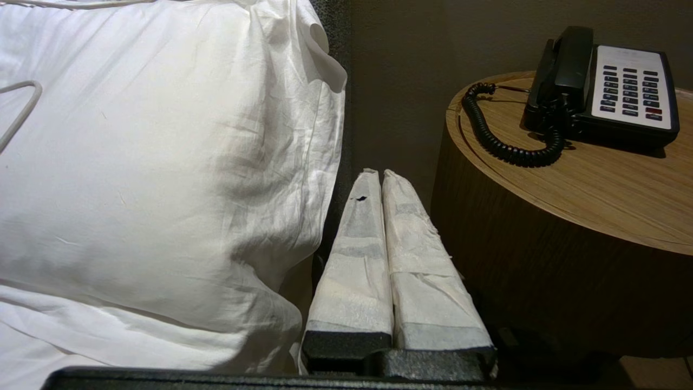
**Question:** Point (234, 345) or point (79, 99): which one is nearer the camera?
**Answer:** Point (234, 345).

**Question:** What's the length of the vector from point (490, 292) to point (121, 217)? A rough figure will do.
**Answer:** Approximately 16 inches.

**Question:** Is point (490, 292) at less than 10 inches from the camera?
**Answer:** No.

**Question:** what is distance of point (96, 230) to the camera
A rough figure will do.
**Answer:** Approximately 10 inches.

**Question:** Can you tell me which is farther away, point (382, 231) or point (121, 217)?
**Answer:** Point (121, 217).

**Question:** Quick one: depth of point (149, 305)? A rough figure will do.
**Answer:** Approximately 10 inches.

